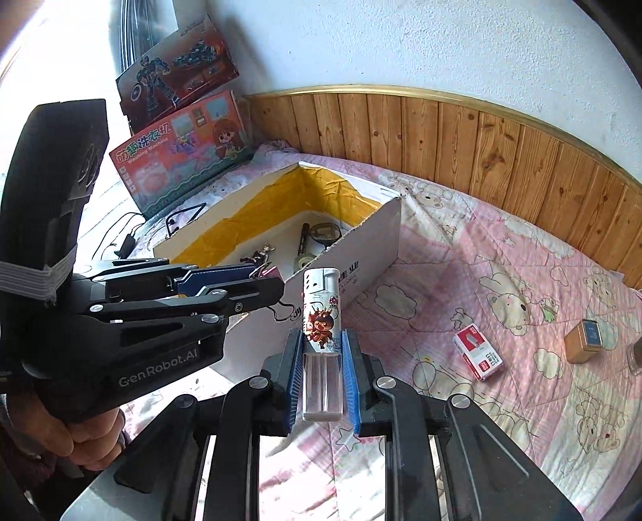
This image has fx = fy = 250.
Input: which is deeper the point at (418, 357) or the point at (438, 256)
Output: The point at (438, 256), it's more distant.
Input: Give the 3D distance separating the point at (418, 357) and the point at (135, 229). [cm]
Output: Roughly 78.2 centimeters.
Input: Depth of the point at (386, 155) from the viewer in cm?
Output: Maybe 57.3 centimeters.
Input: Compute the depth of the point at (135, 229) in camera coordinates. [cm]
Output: It's 58.7 centimeters away.
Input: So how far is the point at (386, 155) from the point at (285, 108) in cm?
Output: Roughly 37.6 centimeters in a straight line.
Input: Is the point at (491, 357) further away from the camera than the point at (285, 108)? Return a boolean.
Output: False
